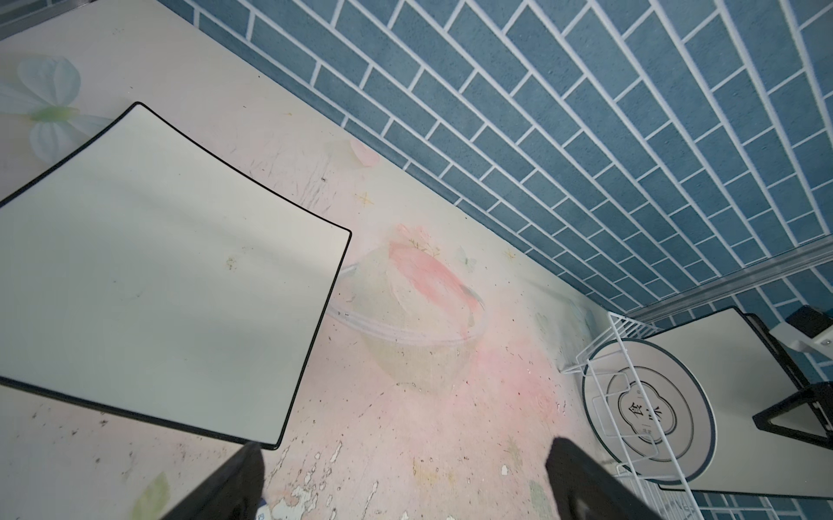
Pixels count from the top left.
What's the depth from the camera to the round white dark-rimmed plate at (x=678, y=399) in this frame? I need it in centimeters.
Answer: 37.9 cm.
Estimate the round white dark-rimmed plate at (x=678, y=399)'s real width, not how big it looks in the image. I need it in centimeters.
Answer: 16.7 cm.
